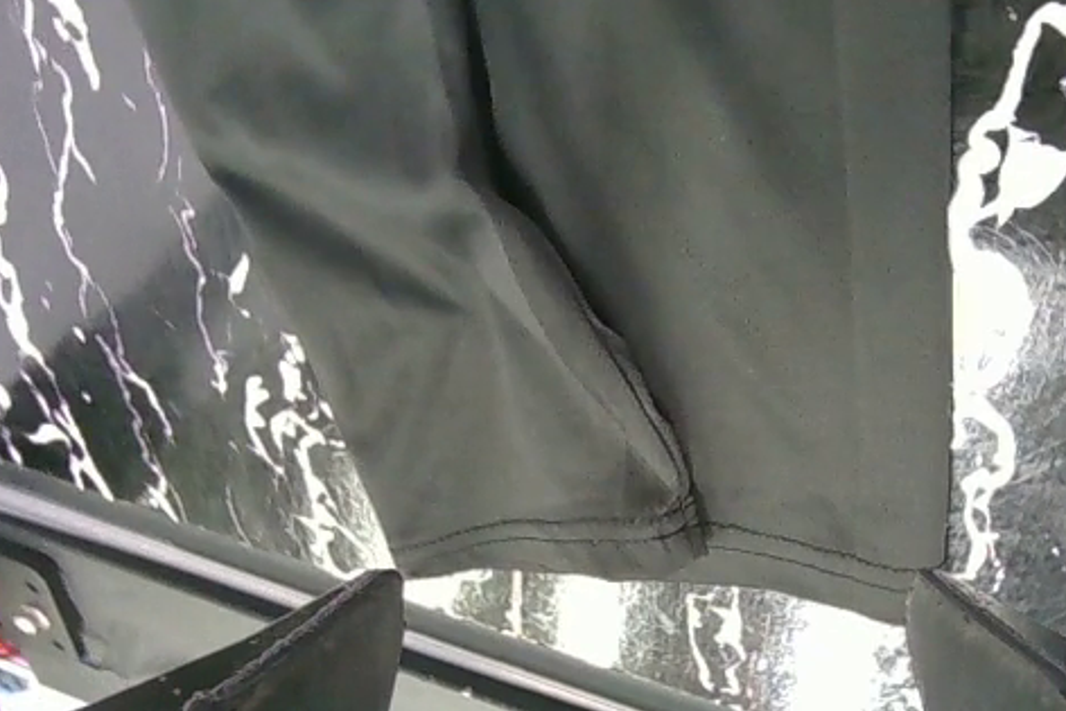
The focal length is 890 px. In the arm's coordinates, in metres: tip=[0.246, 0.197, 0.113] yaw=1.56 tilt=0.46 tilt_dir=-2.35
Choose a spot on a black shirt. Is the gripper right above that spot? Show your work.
Black shirt: at (676, 215)
Spot straight below the gripper: (789, 347)
Error right in the picture ~ -0.031 m
Error up in the picture ~ 0.033 m
Picture right, in the arm's axes = (cos(yaw), sin(yaw)) = (cos(1.56), sin(1.56)) = (0.011, 1.000)
Picture up, in the arm's axes = (-sin(yaw), cos(yaw)) = (-1.000, 0.011)
Move = error right * picture right + error up * picture up = -0.031 * (0.011, 1.000) + 0.033 * (-1.000, 0.011) = (-0.033, -0.031) m
Goal = tip + move = (0.246, 0.197) + (-0.033, -0.031) = (0.213, 0.166) m
Length of the move = sqrt((-0.033)**2 + (-0.031)**2) = 0.045 m
Lined up (within 0.02 m)? 0.045 >= 0.02, so no
